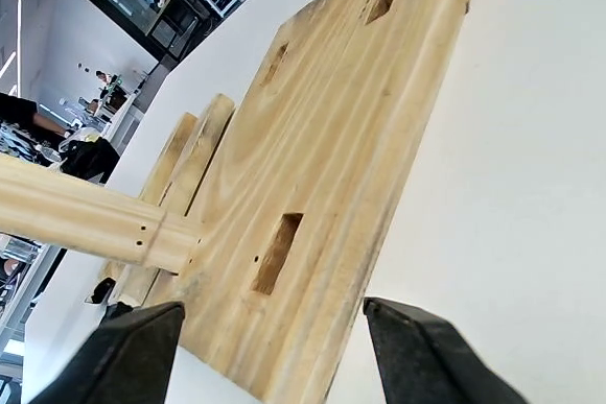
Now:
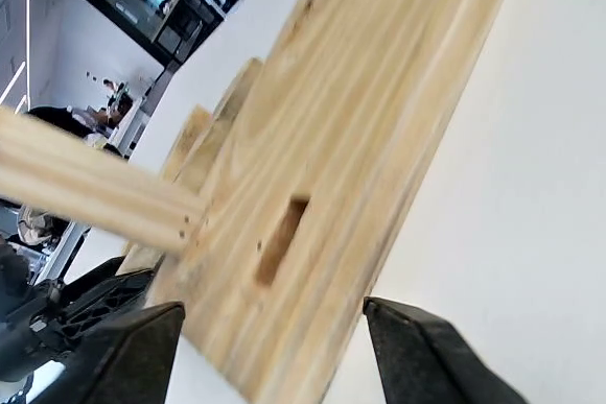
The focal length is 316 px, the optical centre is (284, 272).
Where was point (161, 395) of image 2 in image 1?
on the gripper
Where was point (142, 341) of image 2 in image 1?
on the gripper
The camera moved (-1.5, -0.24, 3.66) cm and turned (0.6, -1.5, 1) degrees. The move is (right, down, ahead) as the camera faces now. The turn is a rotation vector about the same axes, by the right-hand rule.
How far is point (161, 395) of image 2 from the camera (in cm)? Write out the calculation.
Same point in image 1: it moves with the camera, so can't triangulate
Depth by eye ≈ 8.5 cm
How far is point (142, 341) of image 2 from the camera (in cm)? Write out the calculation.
Same point in image 1: it moves with the camera, so can't triangulate
Depth by eye ≈ 7.3 cm
